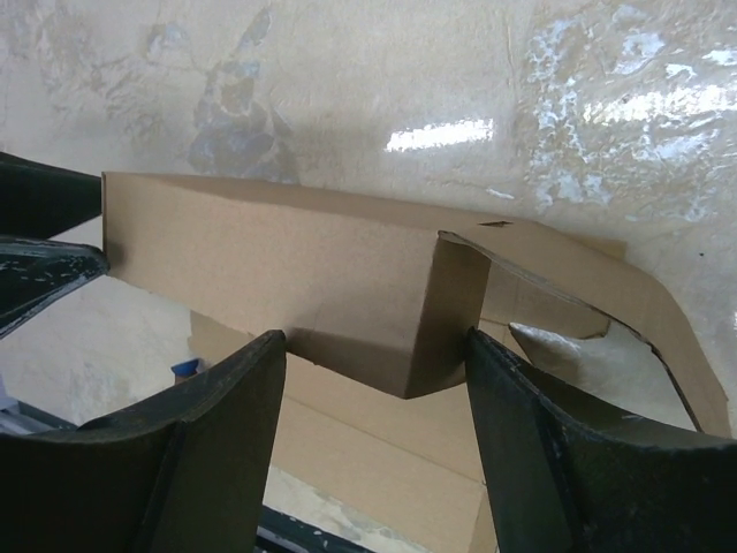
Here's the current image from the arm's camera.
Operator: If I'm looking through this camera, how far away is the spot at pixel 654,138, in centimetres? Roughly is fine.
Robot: 17 centimetres
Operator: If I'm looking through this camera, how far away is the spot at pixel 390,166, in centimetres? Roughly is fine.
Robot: 23 centimetres
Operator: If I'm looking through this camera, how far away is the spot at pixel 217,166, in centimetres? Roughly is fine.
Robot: 30 centimetres
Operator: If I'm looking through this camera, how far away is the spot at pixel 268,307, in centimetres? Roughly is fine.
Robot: 15 centimetres
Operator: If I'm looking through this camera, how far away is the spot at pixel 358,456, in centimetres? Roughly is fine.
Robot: 29 centimetres
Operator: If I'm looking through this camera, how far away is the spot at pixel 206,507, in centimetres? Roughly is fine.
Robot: 8 centimetres
